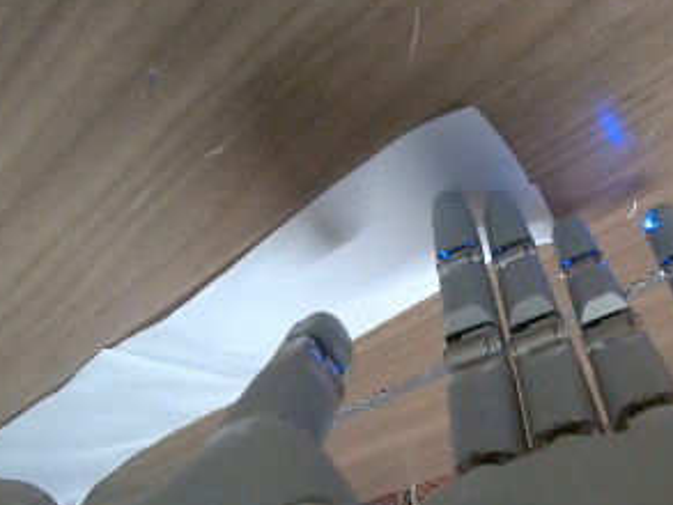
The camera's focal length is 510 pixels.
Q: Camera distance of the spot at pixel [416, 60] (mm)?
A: Depth: 115 mm.
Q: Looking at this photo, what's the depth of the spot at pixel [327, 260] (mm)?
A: 169 mm from the camera.
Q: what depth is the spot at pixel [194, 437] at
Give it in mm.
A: It's roughly 276 mm from the lens.
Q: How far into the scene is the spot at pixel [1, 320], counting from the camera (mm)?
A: Approximately 189 mm.
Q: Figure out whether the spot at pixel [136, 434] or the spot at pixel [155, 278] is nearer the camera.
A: The spot at pixel [155, 278] is the nearer one.
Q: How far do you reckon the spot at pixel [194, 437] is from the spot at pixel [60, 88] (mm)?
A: Around 192 mm.
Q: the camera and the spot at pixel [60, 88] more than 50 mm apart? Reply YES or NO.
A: YES.
